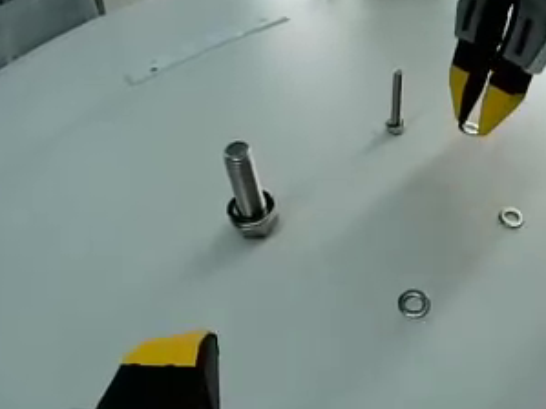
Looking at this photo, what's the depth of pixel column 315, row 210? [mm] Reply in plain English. The estimated depth of pixel column 315, row 210 from the camera is 280 mm.
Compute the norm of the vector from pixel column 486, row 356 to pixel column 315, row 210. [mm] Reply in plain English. The segment joining pixel column 486, row 356 and pixel column 315, row 210 has a length of 155 mm.
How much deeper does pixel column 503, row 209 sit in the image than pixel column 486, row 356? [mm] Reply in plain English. Behind pixel column 486, row 356, at a greater camera distance, sits pixel column 503, row 209, by 72 mm.
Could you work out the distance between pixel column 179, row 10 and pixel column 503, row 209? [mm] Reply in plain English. Taking depth into account, pixel column 179, row 10 and pixel column 503, row 209 are 772 mm apart.
